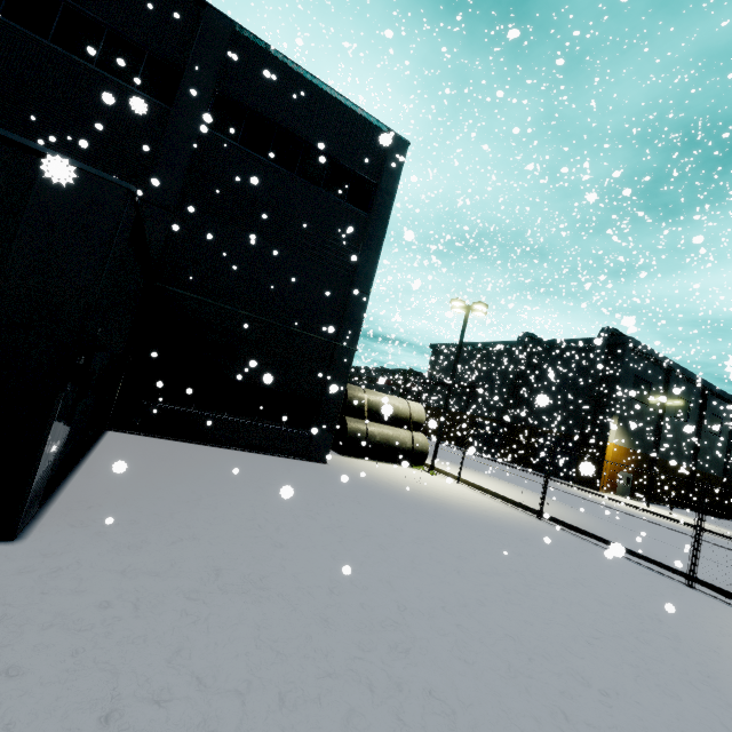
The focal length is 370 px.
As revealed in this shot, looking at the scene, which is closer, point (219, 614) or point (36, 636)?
point (36, 636)

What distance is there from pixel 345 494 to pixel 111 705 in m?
8.63

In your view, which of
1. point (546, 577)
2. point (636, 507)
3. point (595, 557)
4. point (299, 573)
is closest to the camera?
point (299, 573)

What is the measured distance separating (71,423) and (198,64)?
12.9m

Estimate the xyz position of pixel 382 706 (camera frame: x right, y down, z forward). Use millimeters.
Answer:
(165, 3388, 3645)

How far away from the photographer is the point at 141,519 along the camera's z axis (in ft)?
20.7

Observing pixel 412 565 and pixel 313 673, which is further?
pixel 412 565

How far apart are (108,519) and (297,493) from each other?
20.8 feet

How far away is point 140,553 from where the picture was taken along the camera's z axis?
5266 millimetres

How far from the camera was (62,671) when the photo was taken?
3.15 meters

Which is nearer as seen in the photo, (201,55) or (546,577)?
(546,577)

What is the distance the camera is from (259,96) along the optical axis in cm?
1399

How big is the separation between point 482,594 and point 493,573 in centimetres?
135

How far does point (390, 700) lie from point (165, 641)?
2.39 metres

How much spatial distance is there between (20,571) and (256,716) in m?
3.33

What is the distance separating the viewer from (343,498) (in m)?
10.9

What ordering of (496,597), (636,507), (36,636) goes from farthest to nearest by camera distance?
(636,507)
(496,597)
(36,636)

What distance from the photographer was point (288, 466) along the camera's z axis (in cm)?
1335

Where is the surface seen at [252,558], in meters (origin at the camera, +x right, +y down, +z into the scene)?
(-1.84, 3.12, 5.92)

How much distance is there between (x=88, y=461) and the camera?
28.0ft

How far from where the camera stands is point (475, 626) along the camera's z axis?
18.4 feet

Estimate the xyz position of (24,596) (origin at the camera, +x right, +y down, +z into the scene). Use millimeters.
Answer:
(-3637, 2455, 3898)

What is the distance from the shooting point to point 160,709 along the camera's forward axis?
3.03 metres
